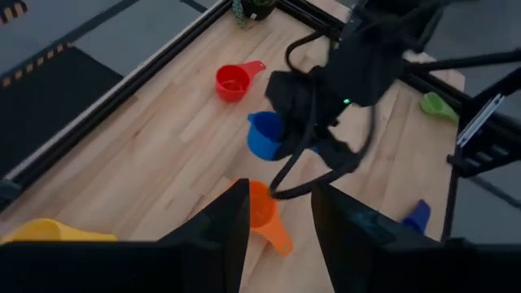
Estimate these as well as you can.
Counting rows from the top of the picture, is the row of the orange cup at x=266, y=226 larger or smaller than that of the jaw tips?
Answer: larger
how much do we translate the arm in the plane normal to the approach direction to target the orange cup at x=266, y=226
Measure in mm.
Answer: 4 millimeters to the left; 216 millimeters down
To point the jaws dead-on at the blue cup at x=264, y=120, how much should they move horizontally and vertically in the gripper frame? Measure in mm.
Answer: 7 millimeters to the left; 46 millimeters down
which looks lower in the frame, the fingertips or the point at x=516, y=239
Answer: the point at x=516, y=239
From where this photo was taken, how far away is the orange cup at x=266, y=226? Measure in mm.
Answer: approx. 440 millimeters
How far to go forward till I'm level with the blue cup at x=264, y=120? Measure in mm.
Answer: approx. 317 millimeters
